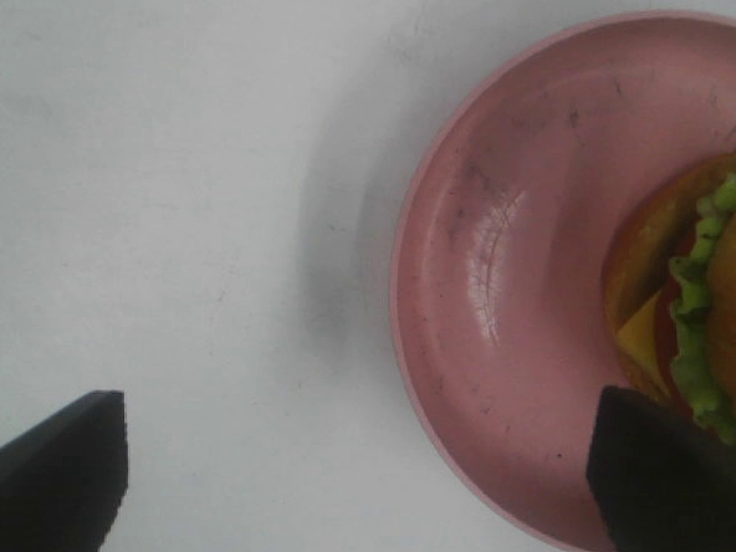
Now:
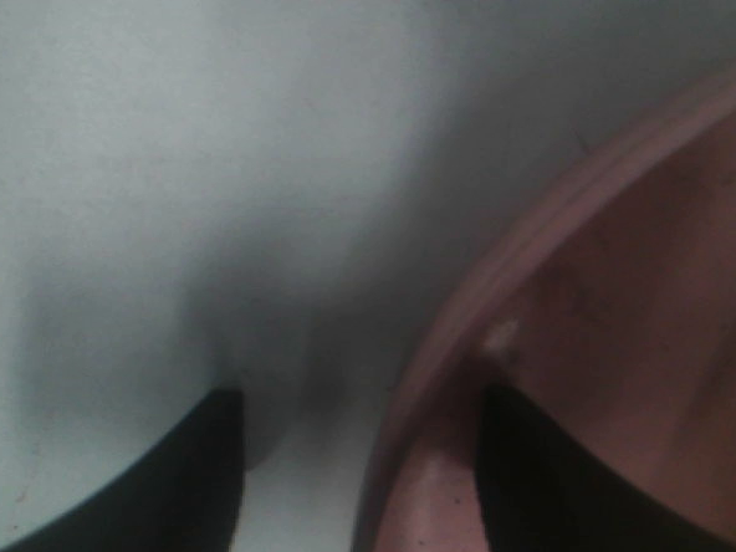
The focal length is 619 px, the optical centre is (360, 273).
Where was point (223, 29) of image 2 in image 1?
[327, 73]
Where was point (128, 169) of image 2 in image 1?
[286, 131]
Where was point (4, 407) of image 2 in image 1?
[223, 245]
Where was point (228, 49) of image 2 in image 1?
[328, 80]
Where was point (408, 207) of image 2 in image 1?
[406, 146]
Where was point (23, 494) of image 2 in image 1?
[225, 296]
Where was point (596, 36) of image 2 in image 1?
[478, 72]
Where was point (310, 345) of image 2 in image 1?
[364, 214]
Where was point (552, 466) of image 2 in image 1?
on the gripper
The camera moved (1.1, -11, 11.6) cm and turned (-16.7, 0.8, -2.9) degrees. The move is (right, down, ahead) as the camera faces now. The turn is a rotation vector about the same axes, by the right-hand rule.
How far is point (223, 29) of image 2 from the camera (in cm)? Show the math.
In image 1: (327, 73)
Lens distortion: small
Corrected for the turn = (327, 73) rotated by (16.7, -0.8, 2.9) degrees = (329, -156)
Shift in y = -156 - 29 = -185 px
Pixels from centre = -156 - 273 = -429 px
Depth = (focal length * move down - pixels from centre * move ahead) / shift = (619 * (-11) - (-429) * 11.6) / (-185) = (-6809 - (-4976.4)) / (-185) = -1832.6 / (-185) = 9.9 cm
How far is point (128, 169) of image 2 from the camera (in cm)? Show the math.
In image 1: (286, 131)
Lens distortion: small
Corrected for the turn = (286, 131) rotated by (16.7, -0.8, 2.9) degrees = (281, -84)
Shift in y = -84 - 169 = -253 px
Pixels from centre = -84 - 273 = -357 px
Depth = (focal length * move down - pixels from centre * move ahead) / shift = (619 * (-11) - (-357) * 11.6) / (-253) = (-6809 - (-4141.2)) / (-253) = -2667.8 / (-253) = 10.5 cm
